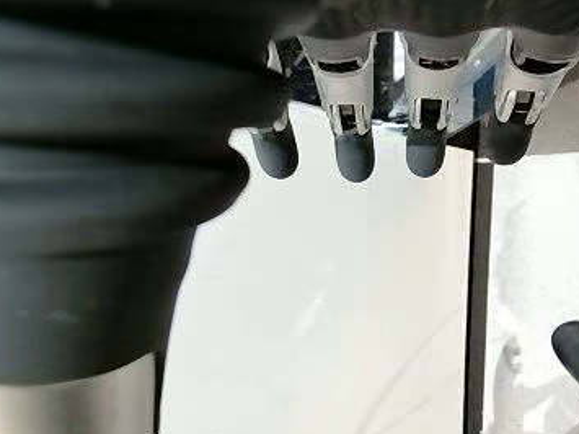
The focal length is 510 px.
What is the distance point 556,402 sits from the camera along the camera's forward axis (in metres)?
0.686

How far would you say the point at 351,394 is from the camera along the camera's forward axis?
0.611m

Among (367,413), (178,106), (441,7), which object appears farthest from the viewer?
(367,413)

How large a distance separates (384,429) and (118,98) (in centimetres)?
66.7

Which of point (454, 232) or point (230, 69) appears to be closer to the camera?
point (230, 69)

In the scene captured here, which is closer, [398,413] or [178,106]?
[178,106]

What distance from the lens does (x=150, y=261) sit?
6.4 cm

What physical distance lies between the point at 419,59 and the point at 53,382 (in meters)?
0.115

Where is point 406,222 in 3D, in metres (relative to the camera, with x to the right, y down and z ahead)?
(0.149, 0.006, 0.650)

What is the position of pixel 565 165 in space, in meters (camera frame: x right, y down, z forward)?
(0.369, -0.070, 0.675)

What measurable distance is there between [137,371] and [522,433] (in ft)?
2.732

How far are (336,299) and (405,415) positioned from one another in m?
0.208

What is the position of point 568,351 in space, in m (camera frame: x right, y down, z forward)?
(0.383, 0.181, 0.650)

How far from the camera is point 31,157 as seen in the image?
0.182 feet

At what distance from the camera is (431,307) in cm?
68.1

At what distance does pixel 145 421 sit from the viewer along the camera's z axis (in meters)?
0.078

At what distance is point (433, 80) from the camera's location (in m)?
0.149

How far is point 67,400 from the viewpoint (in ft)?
0.219

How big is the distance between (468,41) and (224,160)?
7.8cm

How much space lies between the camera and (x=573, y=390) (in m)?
0.665

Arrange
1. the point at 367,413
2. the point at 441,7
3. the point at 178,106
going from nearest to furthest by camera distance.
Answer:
the point at 178,106 < the point at 441,7 < the point at 367,413

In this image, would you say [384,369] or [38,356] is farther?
[384,369]
